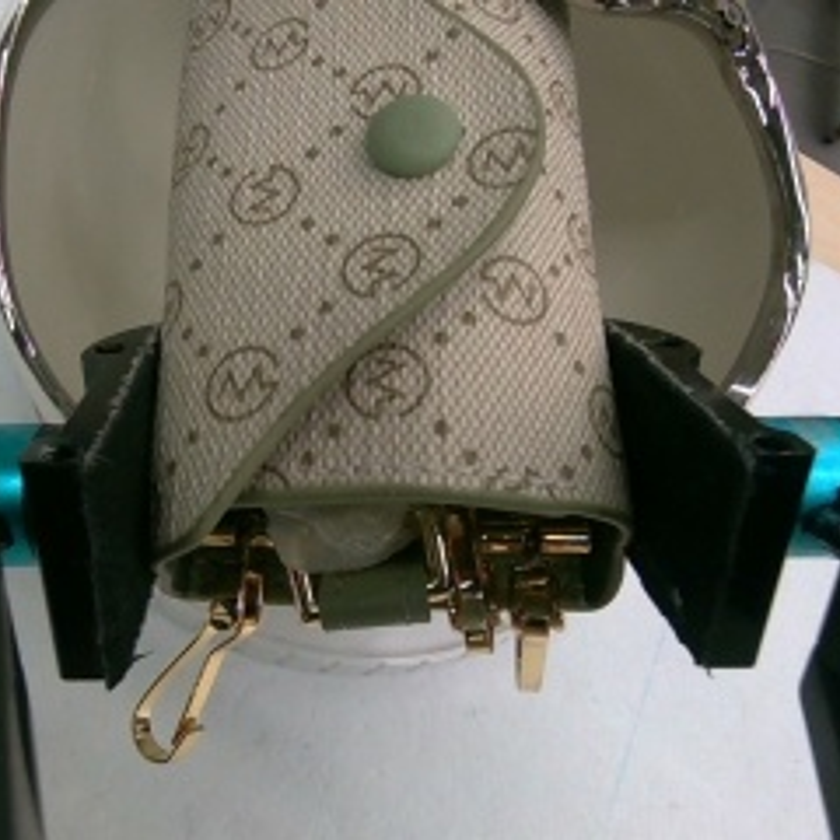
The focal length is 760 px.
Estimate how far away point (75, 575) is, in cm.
7.6
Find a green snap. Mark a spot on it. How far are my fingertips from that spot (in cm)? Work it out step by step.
Where the fingertips would meet: pixel (381, 463), depth ≈ 11.2 cm
Green snap: pixel (411, 138), depth ≈ 8.7 cm
Forward = object depth − fingertip depth = 8.7 − 11.2 = -2.5 cm
Right of the fingertips ≈ 0.2 cm
Down from the fingertips ≈ -3.9 cm
Total distance = √(forward² + right² + down²) = √((-2.5)² + 0.2² + (-3.9)²) = 4.6 cm
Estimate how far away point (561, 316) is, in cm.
8.8
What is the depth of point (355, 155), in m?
0.090
